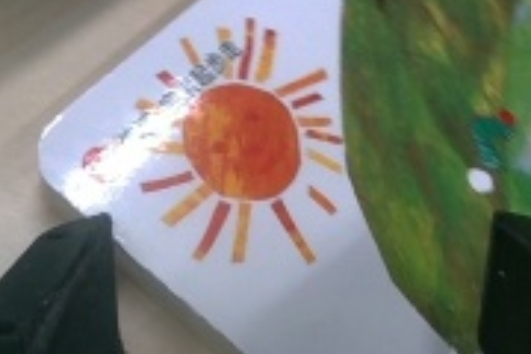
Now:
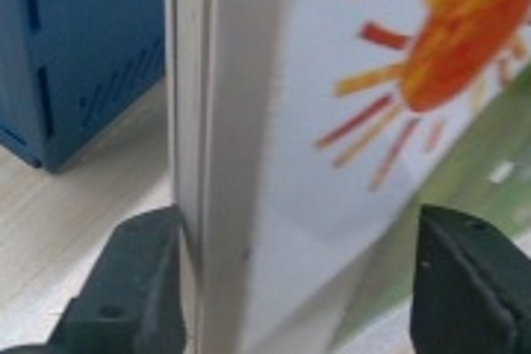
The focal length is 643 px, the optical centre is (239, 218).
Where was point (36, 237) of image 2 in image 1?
out of view
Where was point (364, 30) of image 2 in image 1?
moved
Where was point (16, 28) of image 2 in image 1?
out of view
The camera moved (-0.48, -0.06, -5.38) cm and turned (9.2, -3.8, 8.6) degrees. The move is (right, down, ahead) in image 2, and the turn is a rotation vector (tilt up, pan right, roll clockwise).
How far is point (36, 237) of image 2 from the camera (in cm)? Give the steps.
Same point in image 1: out of view, so can't triangulate
Estimated depth ~ 17.1 cm
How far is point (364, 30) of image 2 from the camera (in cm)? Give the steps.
Same point in image 1: it moved, so can't triangulate
Estimated depth ~ 7.2 cm
